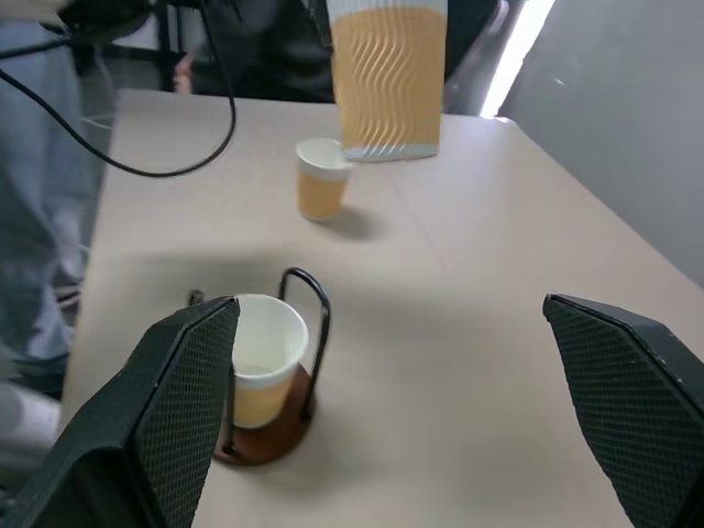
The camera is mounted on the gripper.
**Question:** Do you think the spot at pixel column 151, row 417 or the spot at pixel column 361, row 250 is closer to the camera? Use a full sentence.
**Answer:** The spot at pixel column 151, row 417 is the nearer one.

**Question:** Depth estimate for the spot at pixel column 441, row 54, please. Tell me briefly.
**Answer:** 20.1 centimetres, roughly.

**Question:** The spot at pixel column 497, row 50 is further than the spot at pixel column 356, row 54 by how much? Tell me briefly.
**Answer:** Around 87.4 centimetres deeper.

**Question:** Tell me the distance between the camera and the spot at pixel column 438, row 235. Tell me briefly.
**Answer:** About 56.7 centimetres.

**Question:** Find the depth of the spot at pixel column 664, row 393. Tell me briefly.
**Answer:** It's about 6.5 centimetres away.

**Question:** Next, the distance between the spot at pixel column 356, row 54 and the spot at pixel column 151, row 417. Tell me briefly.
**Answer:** Just about 19.1 centimetres.

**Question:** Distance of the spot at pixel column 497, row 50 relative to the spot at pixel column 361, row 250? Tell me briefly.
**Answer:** That's roughly 84.7 centimetres.

